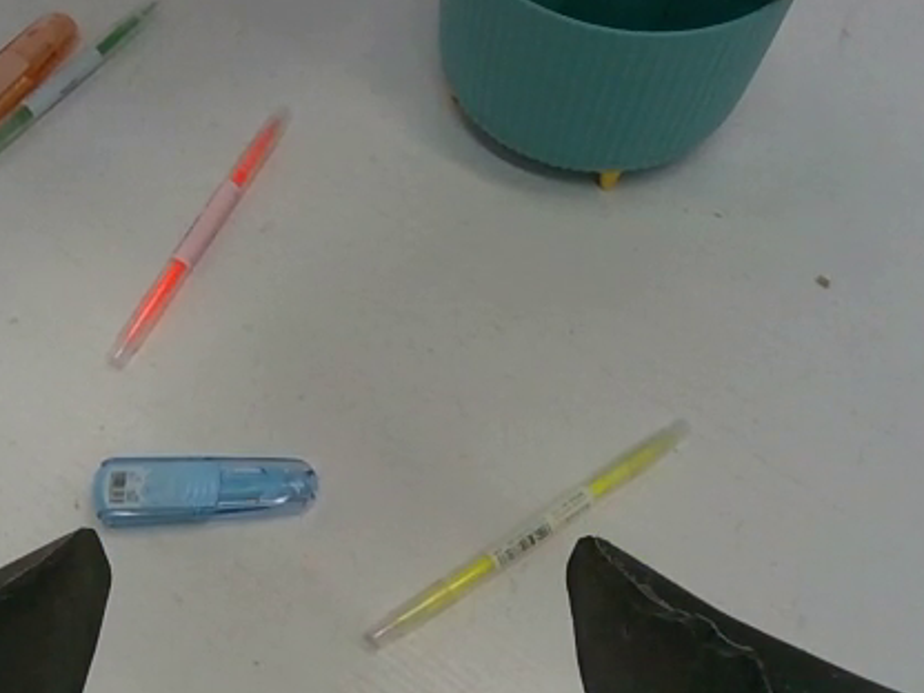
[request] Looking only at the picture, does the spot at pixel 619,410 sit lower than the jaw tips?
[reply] no
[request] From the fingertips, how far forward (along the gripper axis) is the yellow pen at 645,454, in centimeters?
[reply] 14.3 centimeters
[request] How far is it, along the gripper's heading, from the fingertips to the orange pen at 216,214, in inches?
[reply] 10.0 inches
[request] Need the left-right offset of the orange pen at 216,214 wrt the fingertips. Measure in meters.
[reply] 0.066 meters left
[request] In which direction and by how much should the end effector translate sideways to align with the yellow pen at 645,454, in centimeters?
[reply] 11.6 centimeters right
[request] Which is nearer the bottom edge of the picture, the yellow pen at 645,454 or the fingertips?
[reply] the fingertips
